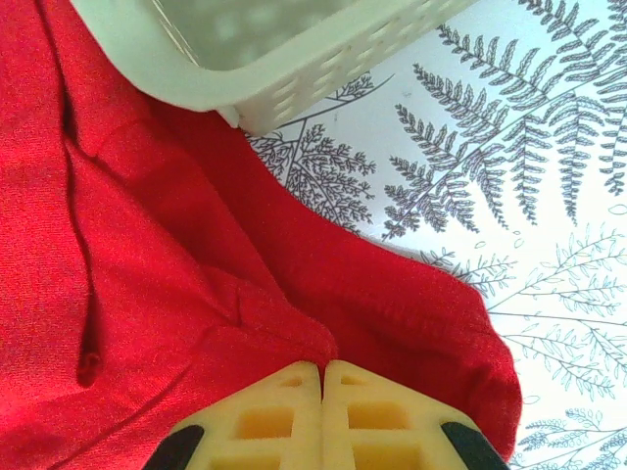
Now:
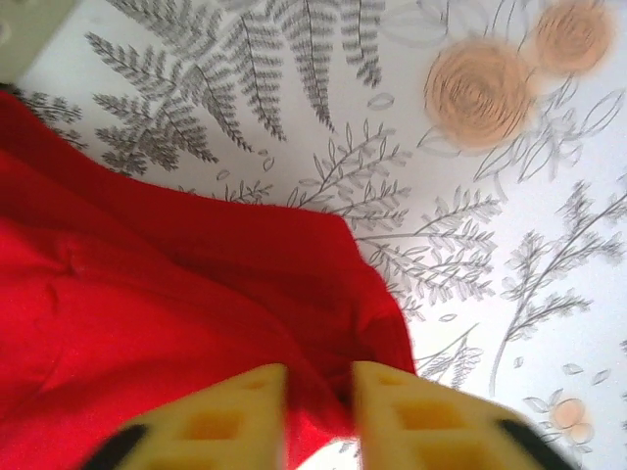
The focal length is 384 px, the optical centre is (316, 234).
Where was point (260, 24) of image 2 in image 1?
[537, 126]
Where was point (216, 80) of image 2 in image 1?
[491, 164]
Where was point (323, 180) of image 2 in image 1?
[559, 265]
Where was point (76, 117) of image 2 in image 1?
[371, 171]
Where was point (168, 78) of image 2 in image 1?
[453, 154]
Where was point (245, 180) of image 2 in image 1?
[497, 253]
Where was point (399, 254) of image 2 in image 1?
[605, 338]
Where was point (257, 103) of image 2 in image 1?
[520, 190]
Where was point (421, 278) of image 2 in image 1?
[620, 362]
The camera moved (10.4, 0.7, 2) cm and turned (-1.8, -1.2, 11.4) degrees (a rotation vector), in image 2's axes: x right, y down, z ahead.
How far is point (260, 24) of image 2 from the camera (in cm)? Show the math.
Match in image 1: (537, 126)
Lens distortion: small
Without the rotation = (537, 126) rotated by (1.8, 1.2, -11.4) degrees = (523, 68)
Disparity in x = 523 - 260 = 263 px
Pixels from centre = 523 - 316 = 207 px
Depth = (focal length · move right - pixels from centre · move ahead) / disparity = (384 · 10.4 - 207 · 2) / 263 = (3993.6 - 414) / 263 = 3579.6 / 263 = 13.6 cm
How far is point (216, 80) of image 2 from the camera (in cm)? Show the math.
Match in image 1: (491, 164)
Lens distortion: small
Without the rotation = (491, 164) rotated by (1.8, 1.2, -11.4) degrees = (483, 116)
Disparity in x = 483 - 216 = 267 px
Pixels from centre = 483 - 316 = 167 px
Depth = (focal length · move right - pixels from centre · move ahead) / disparity = (384 · 10.4 - 167 · 2) / 267 = (3993.6 - 334) / 267 = 3659.6 / 267 = 13.7 cm
